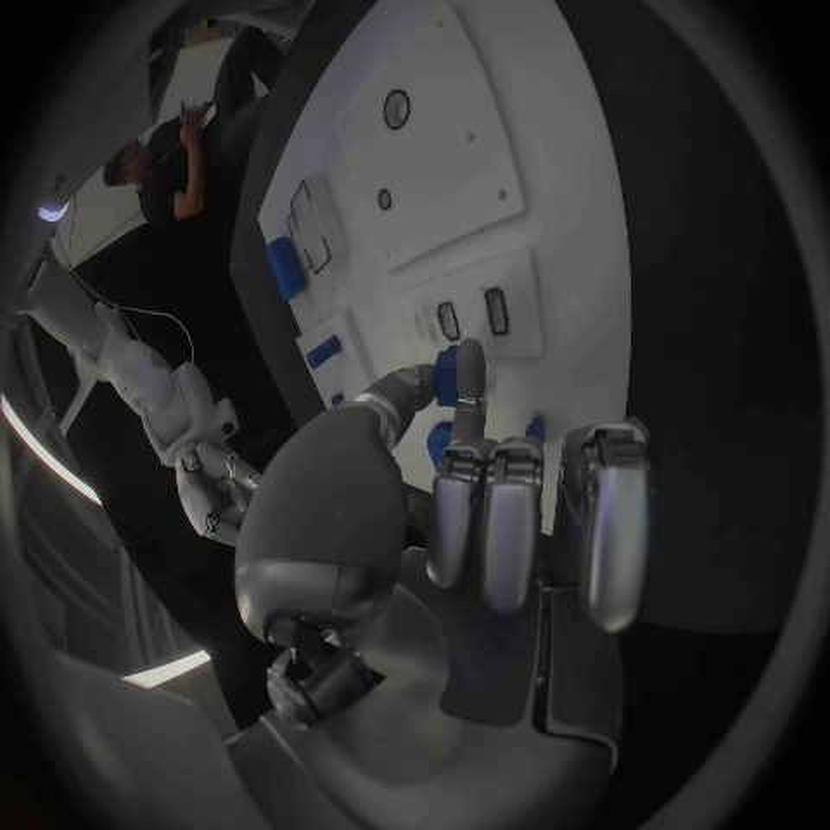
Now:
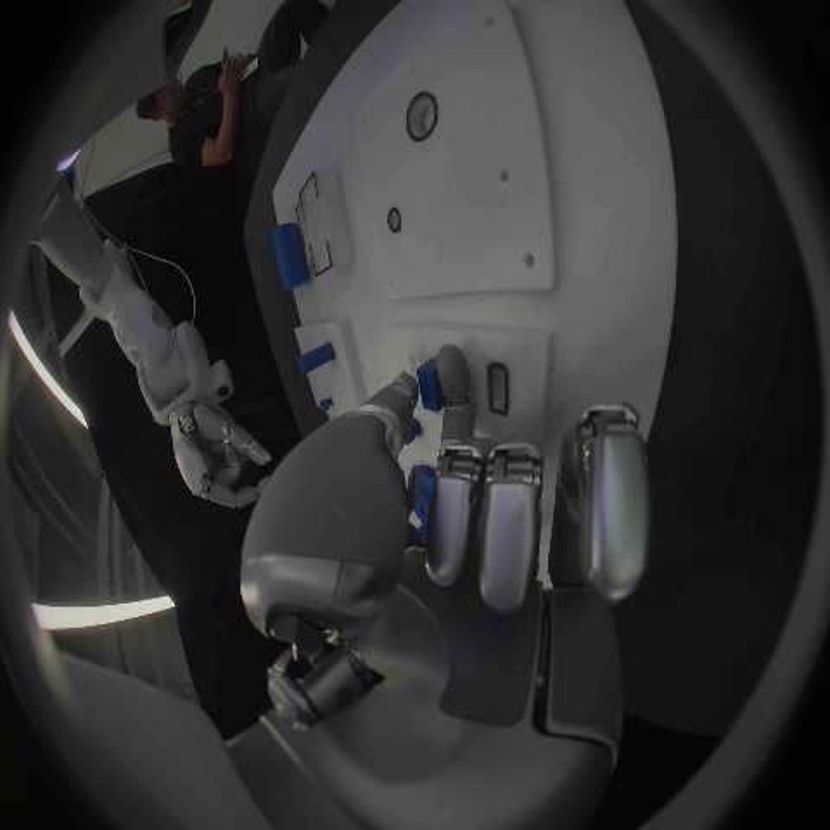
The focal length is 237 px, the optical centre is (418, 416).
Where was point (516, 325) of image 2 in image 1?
[501, 254]
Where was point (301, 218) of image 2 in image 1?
[293, 228]
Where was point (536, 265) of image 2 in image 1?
[508, 196]
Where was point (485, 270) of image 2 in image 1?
[468, 214]
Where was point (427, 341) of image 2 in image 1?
[429, 295]
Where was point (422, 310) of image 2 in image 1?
[419, 271]
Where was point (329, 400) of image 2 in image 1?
[339, 395]
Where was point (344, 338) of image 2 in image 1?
[348, 325]
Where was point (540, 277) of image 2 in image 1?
[513, 205]
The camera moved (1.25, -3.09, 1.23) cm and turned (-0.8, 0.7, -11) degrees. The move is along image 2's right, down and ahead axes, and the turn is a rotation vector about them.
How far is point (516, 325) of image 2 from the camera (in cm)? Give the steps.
Same point in image 1: (501, 254)
Lens distortion: too large to triangulate
Depth by eye: about 10.7 cm
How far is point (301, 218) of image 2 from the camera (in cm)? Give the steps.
Same point in image 1: (293, 228)
Lens distortion: too large to triangulate
Depth by eye: about 18.6 cm
